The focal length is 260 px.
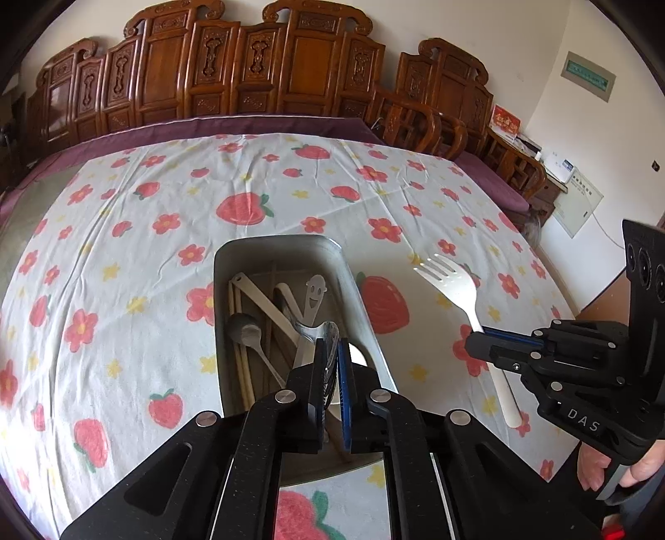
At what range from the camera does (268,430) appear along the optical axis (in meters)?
0.062

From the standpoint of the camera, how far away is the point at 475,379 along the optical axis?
0.813ft

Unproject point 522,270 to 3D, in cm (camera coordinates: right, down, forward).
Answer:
(38.5, -2.6, 41.4)

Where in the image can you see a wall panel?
(580, 204)

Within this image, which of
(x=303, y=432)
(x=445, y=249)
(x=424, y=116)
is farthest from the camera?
(x=424, y=116)

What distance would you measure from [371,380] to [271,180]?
1.278 feet

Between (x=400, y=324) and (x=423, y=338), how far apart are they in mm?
32

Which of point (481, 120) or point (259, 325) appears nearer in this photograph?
point (259, 325)

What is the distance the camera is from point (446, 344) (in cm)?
27.0

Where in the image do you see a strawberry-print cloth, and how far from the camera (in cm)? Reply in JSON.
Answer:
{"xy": [291, 195], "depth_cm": 38.0}

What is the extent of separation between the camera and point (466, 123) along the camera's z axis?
1178 millimetres

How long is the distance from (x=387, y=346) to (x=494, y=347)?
5.25 inches

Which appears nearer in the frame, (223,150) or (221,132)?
(223,150)

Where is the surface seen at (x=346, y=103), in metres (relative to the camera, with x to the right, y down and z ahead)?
(0.071, -0.872, 1.023)

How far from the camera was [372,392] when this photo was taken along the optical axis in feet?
0.266

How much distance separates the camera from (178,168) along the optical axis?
384 millimetres

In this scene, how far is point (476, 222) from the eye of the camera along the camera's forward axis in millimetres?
475

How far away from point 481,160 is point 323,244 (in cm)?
152.5

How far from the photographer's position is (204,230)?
301 mm
